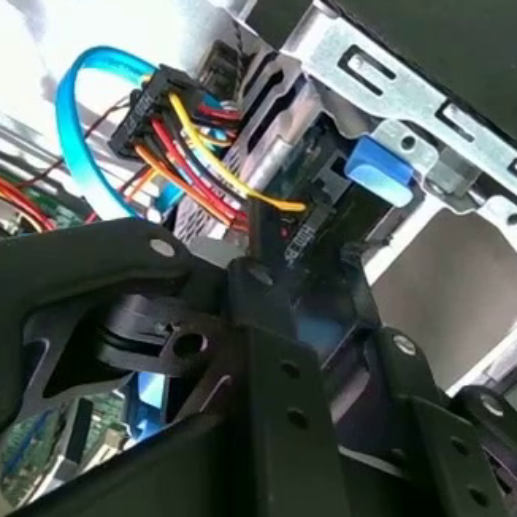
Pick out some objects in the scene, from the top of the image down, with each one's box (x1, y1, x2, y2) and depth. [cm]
- black power connector: [109, 65, 206, 159]; 14.8 cm
- blue plastic latch: [346, 136, 414, 208]; 14.5 cm

